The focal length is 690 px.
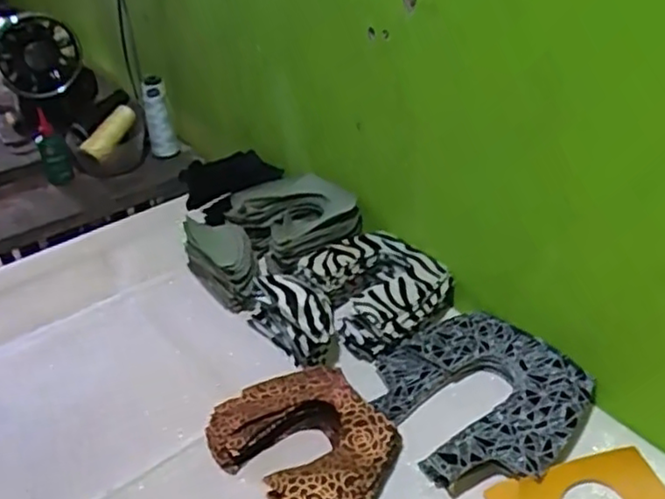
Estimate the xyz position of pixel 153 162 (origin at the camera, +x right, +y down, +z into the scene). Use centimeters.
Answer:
(-31.2, -15.2, 119.9)

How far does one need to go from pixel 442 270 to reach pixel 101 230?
51.1 cm

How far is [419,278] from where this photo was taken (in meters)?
0.777

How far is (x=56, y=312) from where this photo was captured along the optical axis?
874 millimetres

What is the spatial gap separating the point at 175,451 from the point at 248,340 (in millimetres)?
161

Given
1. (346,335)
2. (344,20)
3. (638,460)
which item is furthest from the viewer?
(344,20)

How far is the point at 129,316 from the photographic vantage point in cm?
84.9

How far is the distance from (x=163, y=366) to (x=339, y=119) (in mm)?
622

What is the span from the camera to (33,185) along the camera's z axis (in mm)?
1133

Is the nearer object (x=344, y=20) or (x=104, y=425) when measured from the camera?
(x=104, y=425)

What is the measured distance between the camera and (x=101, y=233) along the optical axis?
0.991 metres

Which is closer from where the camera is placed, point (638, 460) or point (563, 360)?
point (638, 460)

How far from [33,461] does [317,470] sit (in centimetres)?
28.2

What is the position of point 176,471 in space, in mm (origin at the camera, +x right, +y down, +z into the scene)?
(-147, 209, 648)

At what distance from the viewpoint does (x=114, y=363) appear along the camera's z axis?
78.2cm

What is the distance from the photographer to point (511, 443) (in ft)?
2.021

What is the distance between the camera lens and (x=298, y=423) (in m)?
0.672

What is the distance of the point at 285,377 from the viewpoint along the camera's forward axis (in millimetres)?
691

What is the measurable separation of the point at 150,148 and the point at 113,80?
23.49 inches

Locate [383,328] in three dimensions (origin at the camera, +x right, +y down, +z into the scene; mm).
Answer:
(55, 84, 733)

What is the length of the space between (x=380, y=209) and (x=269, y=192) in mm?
159

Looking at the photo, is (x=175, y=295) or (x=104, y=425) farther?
(x=175, y=295)

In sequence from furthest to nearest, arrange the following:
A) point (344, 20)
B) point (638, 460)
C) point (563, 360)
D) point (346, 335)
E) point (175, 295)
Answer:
point (344, 20), point (175, 295), point (346, 335), point (563, 360), point (638, 460)
